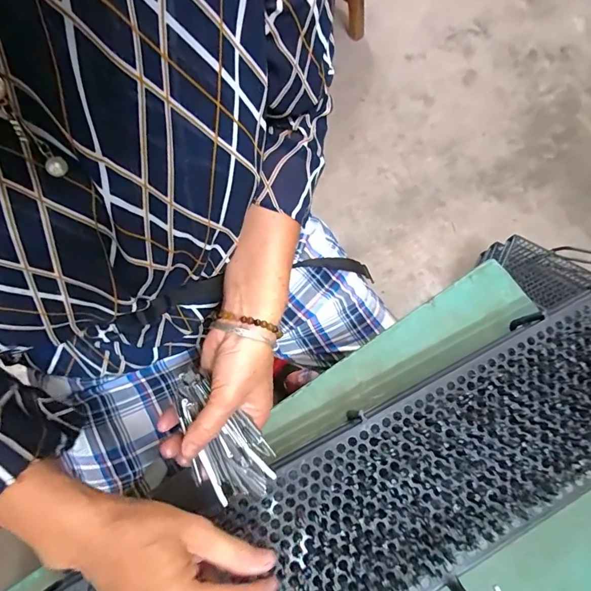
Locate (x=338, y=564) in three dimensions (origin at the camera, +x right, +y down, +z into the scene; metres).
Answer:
(0.035, 0.217, 0.320)

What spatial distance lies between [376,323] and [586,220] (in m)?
1.079

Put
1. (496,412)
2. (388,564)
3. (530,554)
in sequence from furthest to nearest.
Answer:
(530,554), (496,412), (388,564)

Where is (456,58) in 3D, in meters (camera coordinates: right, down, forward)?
(0.600, -0.885, 1.480)

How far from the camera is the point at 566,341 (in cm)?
38.5

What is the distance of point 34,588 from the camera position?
0.365 metres

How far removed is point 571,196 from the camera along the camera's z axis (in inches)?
49.78

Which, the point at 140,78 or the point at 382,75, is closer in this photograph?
the point at 140,78

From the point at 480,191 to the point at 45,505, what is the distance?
51.43 inches

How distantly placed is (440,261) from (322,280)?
0.755 meters

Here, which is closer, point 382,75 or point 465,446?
point 465,446

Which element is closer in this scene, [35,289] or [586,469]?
[35,289]

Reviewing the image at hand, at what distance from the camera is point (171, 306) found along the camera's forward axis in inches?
15.04

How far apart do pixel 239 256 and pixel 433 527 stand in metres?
0.282

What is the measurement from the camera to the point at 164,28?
0.189 metres

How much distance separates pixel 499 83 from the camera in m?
1.430

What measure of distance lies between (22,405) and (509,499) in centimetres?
41.2

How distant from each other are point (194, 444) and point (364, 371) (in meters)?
0.204

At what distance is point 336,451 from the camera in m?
0.347

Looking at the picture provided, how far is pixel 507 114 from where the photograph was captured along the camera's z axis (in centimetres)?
135.5

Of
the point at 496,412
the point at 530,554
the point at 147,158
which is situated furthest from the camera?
the point at 530,554

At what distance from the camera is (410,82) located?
1420 mm

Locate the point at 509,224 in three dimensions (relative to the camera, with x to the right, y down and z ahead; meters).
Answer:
(0.636, -0.210, 1.181)
